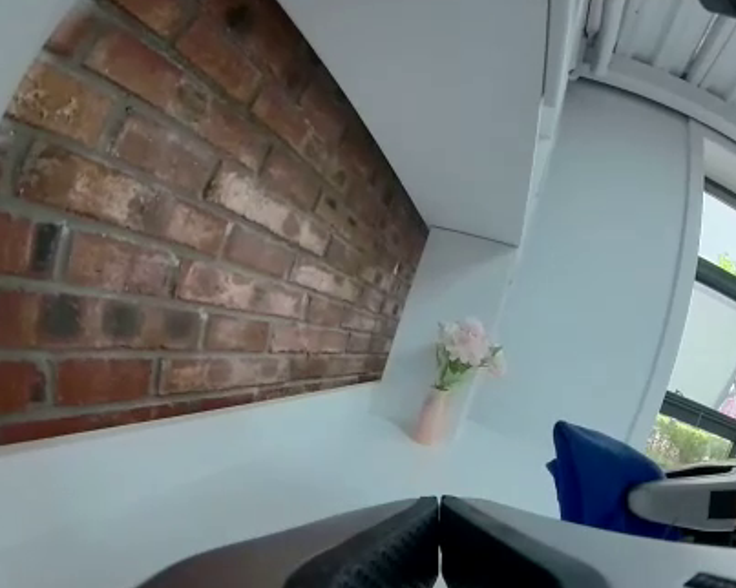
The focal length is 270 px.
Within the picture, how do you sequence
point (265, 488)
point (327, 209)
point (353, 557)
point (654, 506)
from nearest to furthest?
point (353, 557) < point (654, 506) < point (265, 488) < point (327, 209)

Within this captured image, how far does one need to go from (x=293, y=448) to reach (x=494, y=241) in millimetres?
607

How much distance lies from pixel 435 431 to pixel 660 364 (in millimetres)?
1112

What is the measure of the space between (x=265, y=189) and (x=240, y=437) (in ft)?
1.08

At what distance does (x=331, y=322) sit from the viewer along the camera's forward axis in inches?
23.61

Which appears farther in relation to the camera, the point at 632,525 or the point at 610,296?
the point at 610,296

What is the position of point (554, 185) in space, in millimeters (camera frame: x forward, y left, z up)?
(1098, -821, 551)

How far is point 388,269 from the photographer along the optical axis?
76.3 centimetres

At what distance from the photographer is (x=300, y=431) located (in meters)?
0.43

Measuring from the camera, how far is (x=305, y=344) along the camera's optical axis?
539 millimetres

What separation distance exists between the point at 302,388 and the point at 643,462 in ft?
1.83

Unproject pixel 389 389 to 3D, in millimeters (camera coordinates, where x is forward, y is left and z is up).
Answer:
(659, -49, -236)

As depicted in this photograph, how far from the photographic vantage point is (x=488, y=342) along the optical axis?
1.668ft

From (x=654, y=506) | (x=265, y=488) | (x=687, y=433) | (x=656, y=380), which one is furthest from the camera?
(x=687, y=433)

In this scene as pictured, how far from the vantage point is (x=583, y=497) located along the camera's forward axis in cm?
11.9

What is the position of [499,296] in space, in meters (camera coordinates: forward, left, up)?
(0.592, -0.299, 0.002)

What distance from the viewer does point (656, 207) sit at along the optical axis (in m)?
0.89

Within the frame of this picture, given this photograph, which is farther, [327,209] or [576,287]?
[576,287]

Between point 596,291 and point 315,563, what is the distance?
1315mm

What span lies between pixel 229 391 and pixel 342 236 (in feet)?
1.12

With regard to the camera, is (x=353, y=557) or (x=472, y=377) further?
(x=472, y=377)

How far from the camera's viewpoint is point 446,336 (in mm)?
515

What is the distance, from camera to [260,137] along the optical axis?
1.171ft
